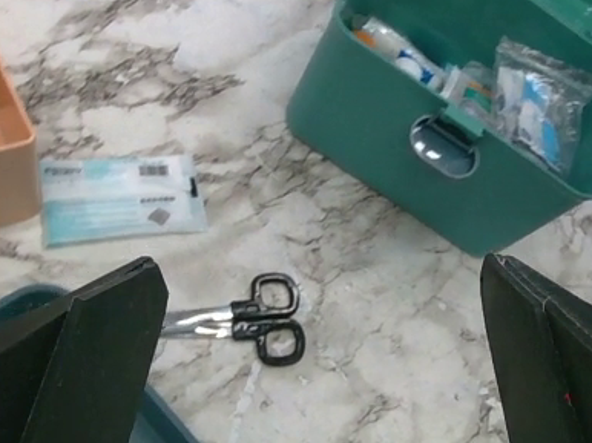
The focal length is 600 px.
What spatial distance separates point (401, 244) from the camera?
46.2 cm

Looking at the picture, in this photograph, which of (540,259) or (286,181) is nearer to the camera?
(286,181)

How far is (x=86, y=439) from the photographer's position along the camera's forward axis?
0.361 feet

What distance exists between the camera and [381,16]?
51.5cm

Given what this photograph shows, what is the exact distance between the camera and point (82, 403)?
10.7cm

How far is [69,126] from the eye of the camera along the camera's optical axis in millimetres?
417

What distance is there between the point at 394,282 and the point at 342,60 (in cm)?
16.9

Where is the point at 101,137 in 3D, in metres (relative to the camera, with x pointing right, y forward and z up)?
(-0.132, 0.421, 0.058)

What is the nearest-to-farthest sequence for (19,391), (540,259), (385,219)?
(19,391) → (385,219) → (540,259)

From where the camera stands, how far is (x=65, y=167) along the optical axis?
0.400 metres

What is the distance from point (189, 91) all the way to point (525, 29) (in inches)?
10.69

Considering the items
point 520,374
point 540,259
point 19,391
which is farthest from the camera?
point 540,259

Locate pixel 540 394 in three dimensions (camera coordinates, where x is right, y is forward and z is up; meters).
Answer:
(0.043, 0.104, -0.031)

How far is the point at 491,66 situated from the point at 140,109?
0.964 feet

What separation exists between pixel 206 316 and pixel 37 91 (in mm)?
193

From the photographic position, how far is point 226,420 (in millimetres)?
370

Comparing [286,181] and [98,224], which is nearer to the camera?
[98,224]

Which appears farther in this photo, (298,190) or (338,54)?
(298,190)

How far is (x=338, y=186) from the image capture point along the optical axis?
466mm

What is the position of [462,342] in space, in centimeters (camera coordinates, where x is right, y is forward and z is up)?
(12.4, 44.3, -9.0)

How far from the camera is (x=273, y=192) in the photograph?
0.446 metres

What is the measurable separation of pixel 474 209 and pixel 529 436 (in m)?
0.332
